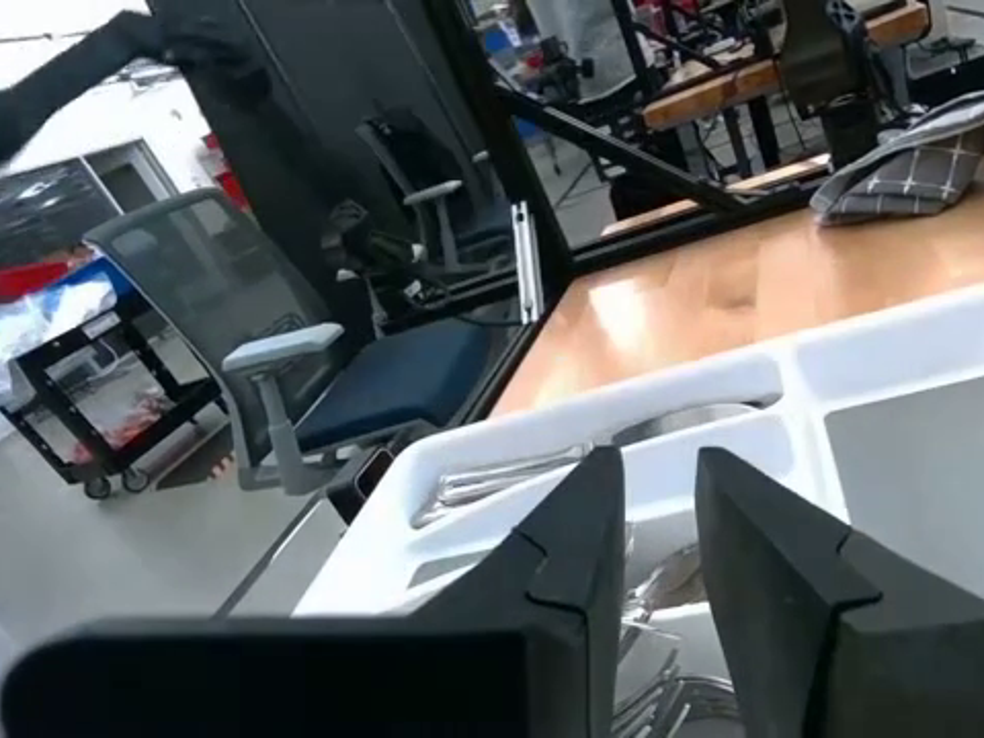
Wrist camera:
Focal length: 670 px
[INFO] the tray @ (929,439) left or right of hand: right
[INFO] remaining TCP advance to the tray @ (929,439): 8 in
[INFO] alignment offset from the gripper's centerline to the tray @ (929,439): 6 in to the right / 4 in down
